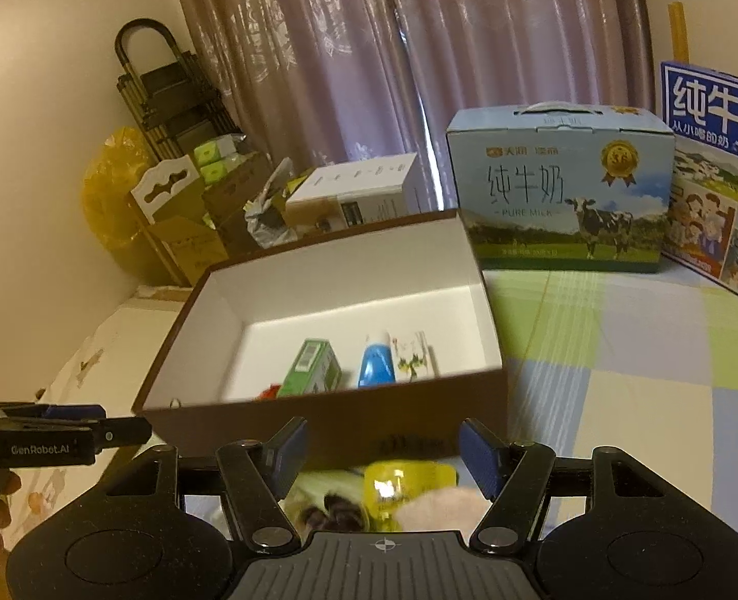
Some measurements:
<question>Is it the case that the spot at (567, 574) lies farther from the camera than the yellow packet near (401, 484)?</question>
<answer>no</answer>
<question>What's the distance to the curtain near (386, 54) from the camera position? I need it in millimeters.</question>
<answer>roughly 1185 mm</answer>
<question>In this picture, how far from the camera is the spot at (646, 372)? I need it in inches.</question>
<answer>roughly 12.4 in</answer>
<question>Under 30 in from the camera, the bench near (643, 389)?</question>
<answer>yes</answer>
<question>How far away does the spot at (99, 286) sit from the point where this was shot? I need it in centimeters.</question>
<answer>roughly 136.1 cm</answer>
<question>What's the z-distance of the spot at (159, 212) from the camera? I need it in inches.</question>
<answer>roughly 47.6 in</answer>
